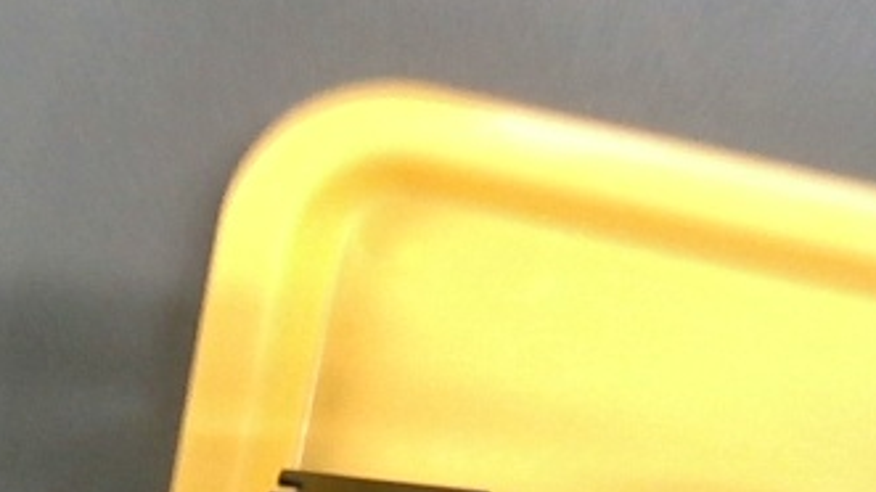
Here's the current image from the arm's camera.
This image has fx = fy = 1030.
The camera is 246mm above the table.
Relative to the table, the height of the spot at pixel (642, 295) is 0mm.
